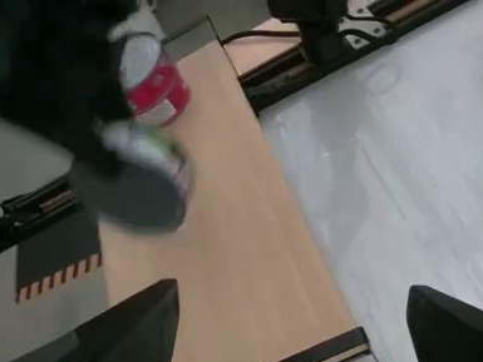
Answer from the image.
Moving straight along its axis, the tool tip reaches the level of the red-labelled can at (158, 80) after 34.6 cm.
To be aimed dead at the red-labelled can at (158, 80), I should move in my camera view up.
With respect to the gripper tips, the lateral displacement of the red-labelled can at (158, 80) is 11.4 cm left.
